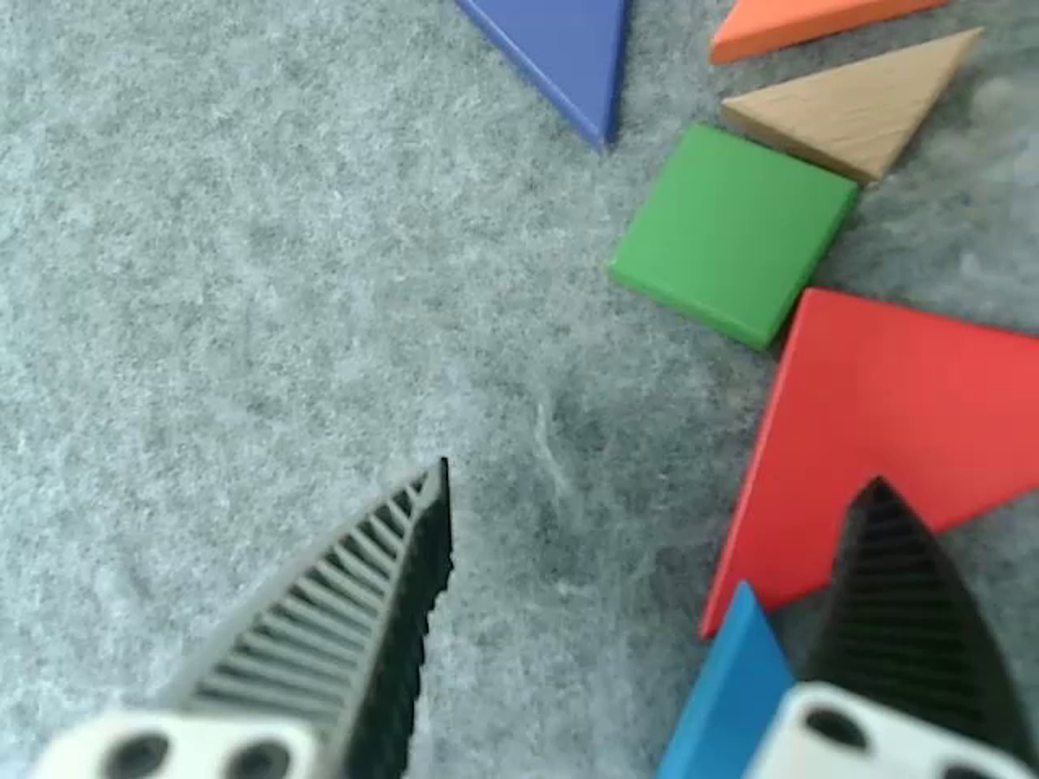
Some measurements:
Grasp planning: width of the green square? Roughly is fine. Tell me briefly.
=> Side to side, the width of the green square is about 3 cm.
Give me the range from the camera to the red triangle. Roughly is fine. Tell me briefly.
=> Looking through the camera, the red triangle is about 13 cm away.
